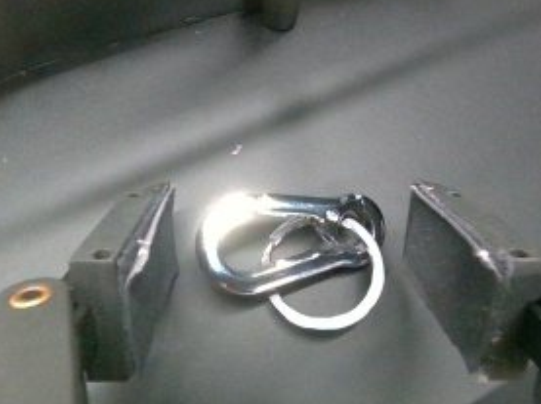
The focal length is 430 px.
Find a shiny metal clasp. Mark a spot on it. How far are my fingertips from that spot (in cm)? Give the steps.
Where the fingertips would meet: at (286, 213), depth ≈ 11.4 cm
Shiny metal clasp: at (243, 207), depth ≈ 10.8 cm
Forward = object depth - fingertip depth = 10.8 - 11.4 = -0.6 cm
Right of the fingertips ≈ -1.1 cm
Down from the fingertips ≈ -0.2 cm
Straight-line distance = sqrt(forward^2 + right^2 + down^2) = sqrt((-0.6)^2 + (-1.1)^2 + (-0.2)^2) = 1.3 cm
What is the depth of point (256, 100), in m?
0.13
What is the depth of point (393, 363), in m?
0.10
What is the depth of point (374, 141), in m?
0.13
